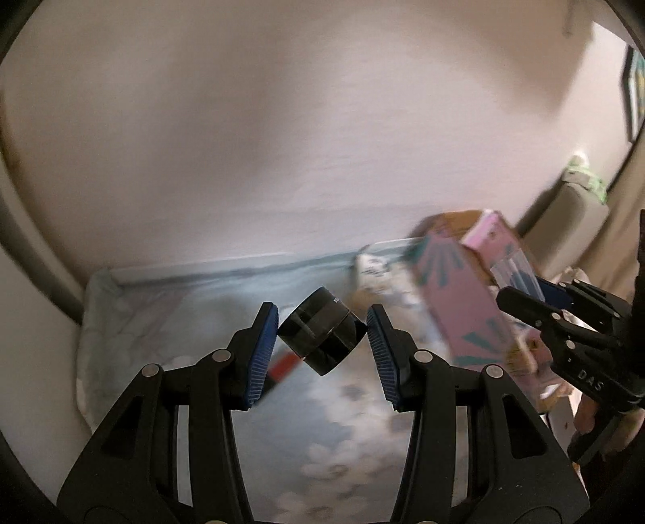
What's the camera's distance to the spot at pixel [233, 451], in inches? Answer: About 1.8 in.
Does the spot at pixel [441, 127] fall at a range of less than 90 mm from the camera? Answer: no
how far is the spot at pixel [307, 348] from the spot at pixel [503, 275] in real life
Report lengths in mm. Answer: approx 438 mm
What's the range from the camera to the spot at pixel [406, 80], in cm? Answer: About 17.2 cm.
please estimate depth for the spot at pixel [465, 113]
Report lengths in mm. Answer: It's about 209 mm away.
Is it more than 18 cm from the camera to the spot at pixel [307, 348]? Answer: no
